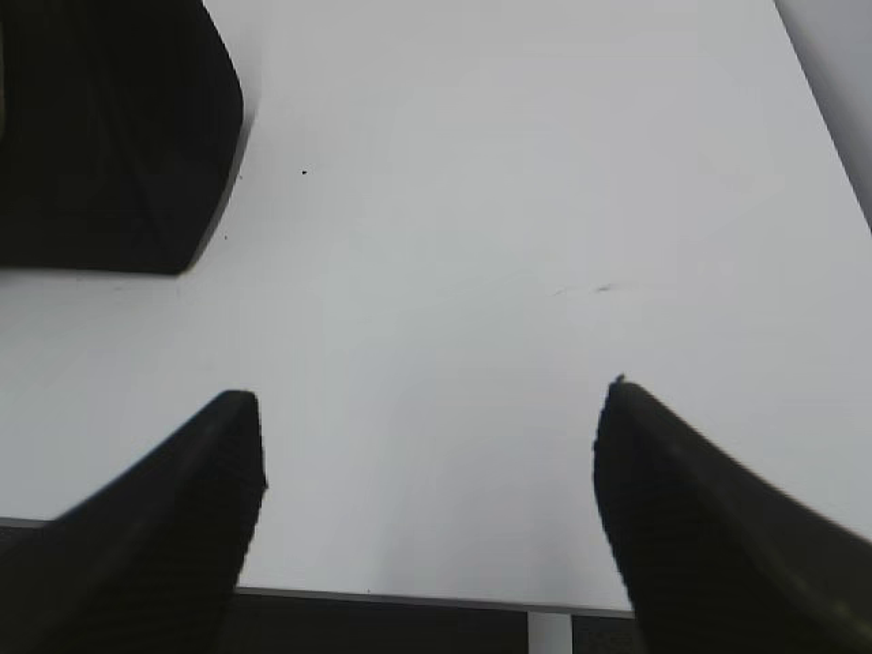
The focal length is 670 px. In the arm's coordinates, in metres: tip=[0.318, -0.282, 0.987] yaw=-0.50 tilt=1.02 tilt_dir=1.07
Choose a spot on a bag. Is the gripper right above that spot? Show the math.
Bag: at (117, 135)
Spot straight below the gripper: (425, 636)
Offset right in the image ~ -0.153 m
Offset up in the image ~ 0.215 m
Image right, in the arm's axes = (cos(yaw), sin(yaw)) = (cos(-0.50), sin(-0.50)) = (0.878, -0.479)
Image up, in the arm's axes = (-sin(yaw), cos(yaw)) = (0.479, 0.878)
Move = offset right * image right + offset up * image up = -0.153 * (0.878, -0.479) + 0.215 * (0.479, 0.878) = (-0.031, 0.262) m
Goal = tip + move = (0.318, -0.282) + (-0.031, 0.262) = (0.287, -0.020) m
Distance to move = sqrt((-0.031)**2 + 0.262**2) = 0.264 m
Lined up (within 0.02 m)? 0.264 >= 0.02, so no
